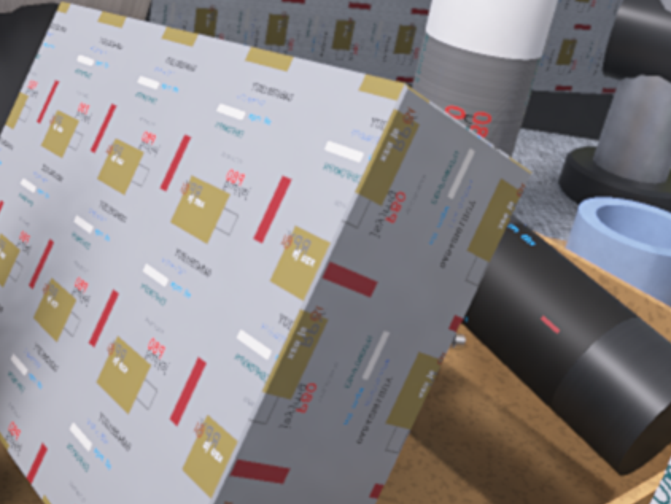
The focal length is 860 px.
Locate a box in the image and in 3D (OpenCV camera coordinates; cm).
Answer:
(213,306), at (-3.6, 1.6, 25.1)

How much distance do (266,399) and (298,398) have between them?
0.036 feet

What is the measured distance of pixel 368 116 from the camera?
230 millimetres

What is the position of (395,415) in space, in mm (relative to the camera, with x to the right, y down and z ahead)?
(18, 50, 263)

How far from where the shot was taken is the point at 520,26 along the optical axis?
0.60 meters

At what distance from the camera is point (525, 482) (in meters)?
0.43

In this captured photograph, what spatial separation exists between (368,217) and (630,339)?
0.20m

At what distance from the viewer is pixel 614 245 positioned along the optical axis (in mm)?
630

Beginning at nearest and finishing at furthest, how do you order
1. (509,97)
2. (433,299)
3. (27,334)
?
(433,299)
(27,334)
(509,97)

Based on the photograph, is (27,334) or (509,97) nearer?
(27,334)

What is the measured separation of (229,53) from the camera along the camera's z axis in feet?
0.94

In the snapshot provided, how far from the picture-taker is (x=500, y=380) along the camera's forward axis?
1.690 ft

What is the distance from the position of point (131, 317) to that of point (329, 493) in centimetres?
8.5

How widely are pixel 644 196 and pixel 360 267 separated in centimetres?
61.8

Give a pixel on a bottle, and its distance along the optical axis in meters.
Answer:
(584, 352), 0.381 meters

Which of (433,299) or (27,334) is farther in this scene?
(27,334)

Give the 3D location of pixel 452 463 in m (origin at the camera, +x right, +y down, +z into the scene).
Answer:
(0.059, 0.107, 0.438)

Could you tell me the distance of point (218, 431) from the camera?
0.765 feet

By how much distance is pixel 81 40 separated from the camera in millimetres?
367
